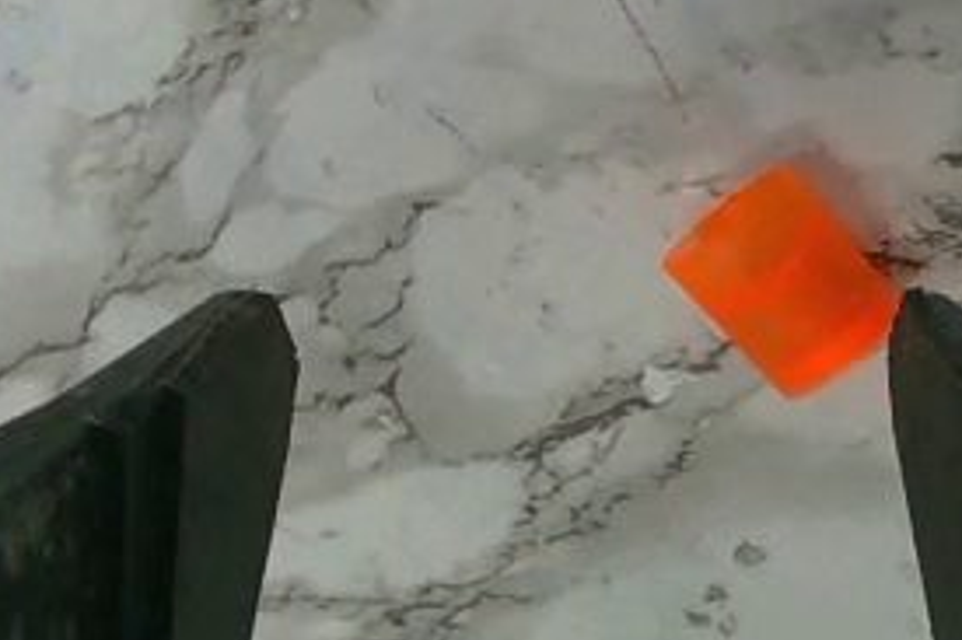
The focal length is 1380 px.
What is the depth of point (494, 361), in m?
0.248
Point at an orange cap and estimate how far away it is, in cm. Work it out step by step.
Pixel: (778, 274)
Endpoints: (717, 205), (860, 359)
Apparent size = √((860 - 717)² + (359 - 205)²) = 210 px
Real size ≈ 3.3 cm
Distance from the camera = focal length × real size / apparent size = 1380 × 3.3 / 210 = 21.7 cm
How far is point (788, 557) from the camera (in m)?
0.246
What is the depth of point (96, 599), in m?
0.095
